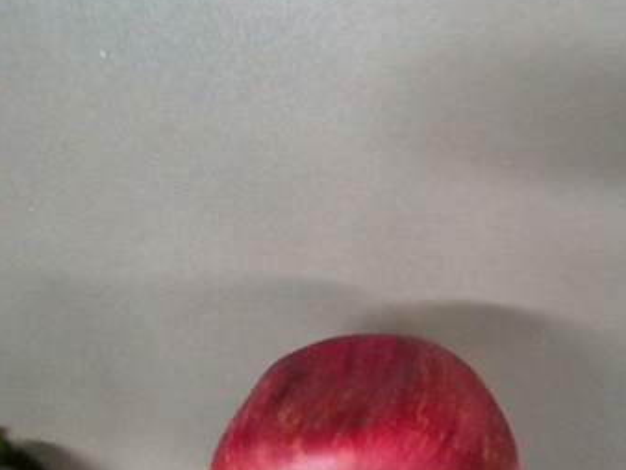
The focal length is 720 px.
Measured from the camera, pixel x=445, y=422 is 0.135 meters away.
Along the camera's viewing axis, pixel x=180, y=137 is 0.207 meters out.
The depth at pixel x=306, y=30 is 0.190 meters.
The distance from the camera to pixel x=328, y=324 is 0.211 meters.
Pixel x=328, y=324 lies at a distance from pixel x=306, y=30 of about 0.082 meters.
